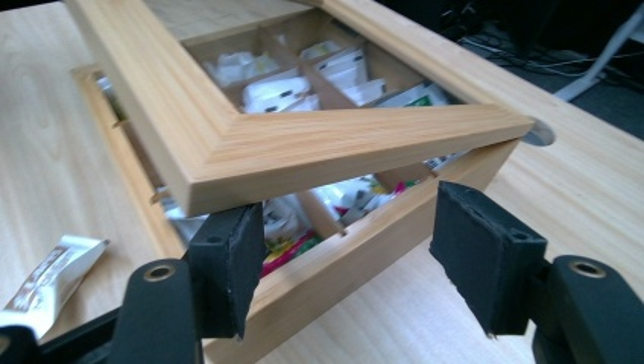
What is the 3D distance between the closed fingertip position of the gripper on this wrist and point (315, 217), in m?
0.072

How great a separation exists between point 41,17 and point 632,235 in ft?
2.252

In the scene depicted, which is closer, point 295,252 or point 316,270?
point 316,270

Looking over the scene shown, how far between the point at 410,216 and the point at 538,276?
0.379ft

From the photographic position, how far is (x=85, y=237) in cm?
23.4

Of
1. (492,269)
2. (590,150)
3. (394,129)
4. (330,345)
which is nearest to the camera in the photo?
(492,269)

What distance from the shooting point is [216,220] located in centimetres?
8.0

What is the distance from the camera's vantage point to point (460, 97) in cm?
24.5

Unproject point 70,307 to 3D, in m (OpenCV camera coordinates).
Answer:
(-0.156, 0.078, 0.204)

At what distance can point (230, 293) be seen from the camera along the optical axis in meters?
0.069

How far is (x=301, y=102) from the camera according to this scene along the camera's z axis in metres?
0.250

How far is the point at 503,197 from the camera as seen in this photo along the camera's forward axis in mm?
284

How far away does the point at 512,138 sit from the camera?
0.217 meters

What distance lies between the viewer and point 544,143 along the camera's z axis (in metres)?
0.334

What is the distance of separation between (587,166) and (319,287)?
0.304 meters

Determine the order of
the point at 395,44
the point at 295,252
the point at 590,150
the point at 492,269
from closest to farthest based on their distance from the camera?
the point at 492,269 < the point at 295,252 < the point at 395,44 < the point at 590,150

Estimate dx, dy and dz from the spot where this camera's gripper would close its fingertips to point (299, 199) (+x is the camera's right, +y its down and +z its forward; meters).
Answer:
(-0.021, 0.003, 0.074)

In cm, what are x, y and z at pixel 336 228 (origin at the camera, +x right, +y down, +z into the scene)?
(0.8, 2.4, 16.8)

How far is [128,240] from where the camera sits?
0.771ft

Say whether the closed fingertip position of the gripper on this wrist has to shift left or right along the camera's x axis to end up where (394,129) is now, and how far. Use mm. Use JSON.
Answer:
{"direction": "right", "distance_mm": 24}

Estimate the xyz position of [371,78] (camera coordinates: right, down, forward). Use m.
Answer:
(0.045, -0.095, 0.301)

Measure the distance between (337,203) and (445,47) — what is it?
0.366 metres

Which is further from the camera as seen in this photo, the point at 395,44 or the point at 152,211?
the point at 395,44

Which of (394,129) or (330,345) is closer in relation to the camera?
(394,129)

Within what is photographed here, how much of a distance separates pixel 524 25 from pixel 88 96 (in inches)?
72.04

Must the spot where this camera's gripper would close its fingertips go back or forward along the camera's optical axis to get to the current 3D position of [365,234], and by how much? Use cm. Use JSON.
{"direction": "forward", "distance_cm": 5.3}

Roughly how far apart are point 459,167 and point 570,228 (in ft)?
0.480
